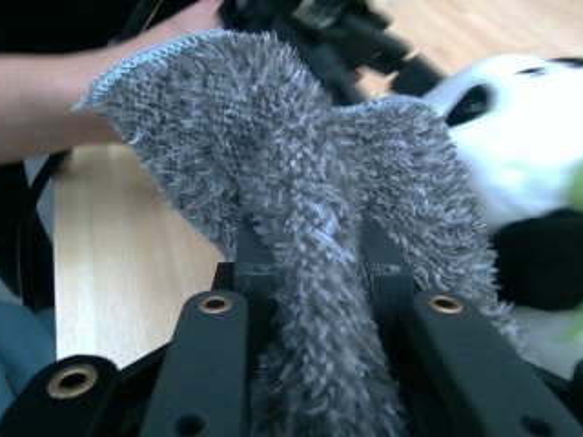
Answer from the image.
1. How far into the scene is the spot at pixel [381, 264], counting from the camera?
7.9cm, roughly.
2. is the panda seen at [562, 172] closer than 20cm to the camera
Yep.
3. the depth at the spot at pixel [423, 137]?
The spot at pixel [423, 137] sits about 12.1cm away.
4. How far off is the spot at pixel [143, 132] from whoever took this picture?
Maybe 11.1cm.
